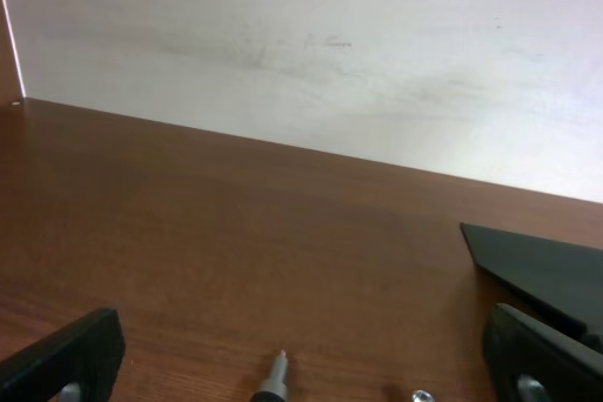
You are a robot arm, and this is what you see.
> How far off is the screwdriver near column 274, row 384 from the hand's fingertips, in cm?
17.5 cm
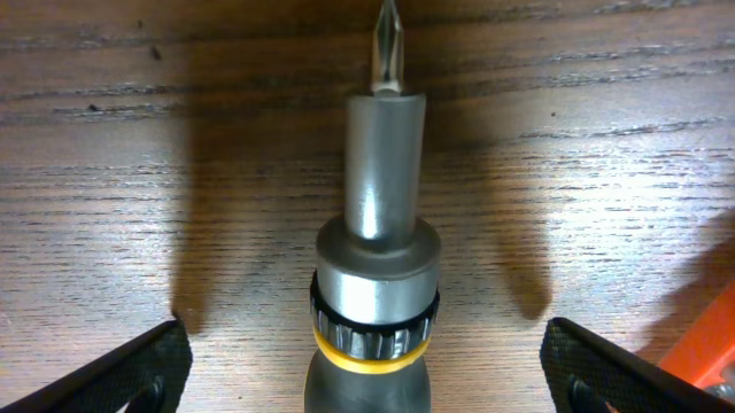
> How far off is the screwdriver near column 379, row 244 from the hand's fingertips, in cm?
4.4 cm
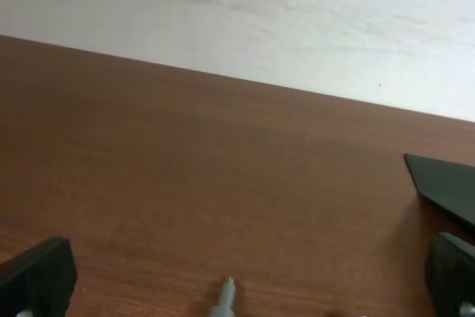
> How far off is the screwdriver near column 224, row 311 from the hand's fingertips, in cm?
17.4 cm
